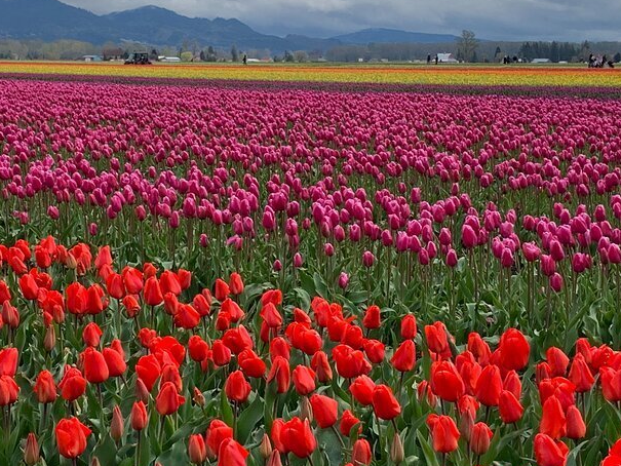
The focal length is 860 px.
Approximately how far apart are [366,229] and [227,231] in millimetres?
2441

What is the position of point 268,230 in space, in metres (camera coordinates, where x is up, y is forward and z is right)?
(0.02, 7.05, -0.34)

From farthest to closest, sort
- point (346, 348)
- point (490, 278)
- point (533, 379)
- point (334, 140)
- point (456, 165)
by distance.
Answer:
point (334, 140)
point (456, 165)
point (490, 278)
point (533, 379)
point (346, 348)

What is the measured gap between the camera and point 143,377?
3211mm

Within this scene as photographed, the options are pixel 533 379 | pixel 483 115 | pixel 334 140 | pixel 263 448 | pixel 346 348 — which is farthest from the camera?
pixel 483 115

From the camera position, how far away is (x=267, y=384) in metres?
3.54

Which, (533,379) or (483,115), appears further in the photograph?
(483,115)

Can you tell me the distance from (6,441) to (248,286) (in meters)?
3.14

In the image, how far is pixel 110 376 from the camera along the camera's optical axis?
11.3ft

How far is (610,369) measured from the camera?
9.72ft

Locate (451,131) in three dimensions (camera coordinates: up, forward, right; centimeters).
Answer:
(167, 1422, 232)

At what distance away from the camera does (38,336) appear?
491cm

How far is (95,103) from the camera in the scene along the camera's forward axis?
21959 mm

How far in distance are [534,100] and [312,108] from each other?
679 cm

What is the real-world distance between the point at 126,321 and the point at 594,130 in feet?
32.7

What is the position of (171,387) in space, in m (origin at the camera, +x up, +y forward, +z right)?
(-0.54, 2.98, -0.48)

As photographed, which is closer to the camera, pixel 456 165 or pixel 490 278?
pixel 490 278

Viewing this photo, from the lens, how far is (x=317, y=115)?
19.8 meters

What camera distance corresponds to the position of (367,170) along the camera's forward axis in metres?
10.2

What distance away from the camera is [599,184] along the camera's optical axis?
867 cm

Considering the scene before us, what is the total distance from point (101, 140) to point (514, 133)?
6.72m

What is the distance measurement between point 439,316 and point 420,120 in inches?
528

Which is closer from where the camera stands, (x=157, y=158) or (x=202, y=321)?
(x=202, y=321)
